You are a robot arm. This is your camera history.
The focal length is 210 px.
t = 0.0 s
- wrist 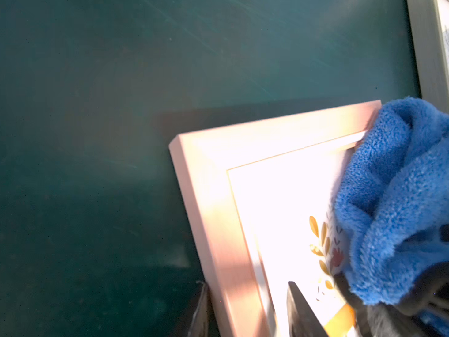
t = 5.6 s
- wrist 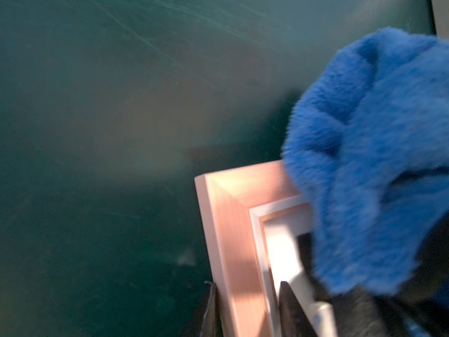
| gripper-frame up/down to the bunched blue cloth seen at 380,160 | up by 59 millimetres |
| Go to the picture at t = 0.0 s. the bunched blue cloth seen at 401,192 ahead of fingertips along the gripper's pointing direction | 27 millimetres |
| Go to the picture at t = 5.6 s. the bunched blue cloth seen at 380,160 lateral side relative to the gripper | right |
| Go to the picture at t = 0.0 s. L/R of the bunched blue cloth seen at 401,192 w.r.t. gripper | right |
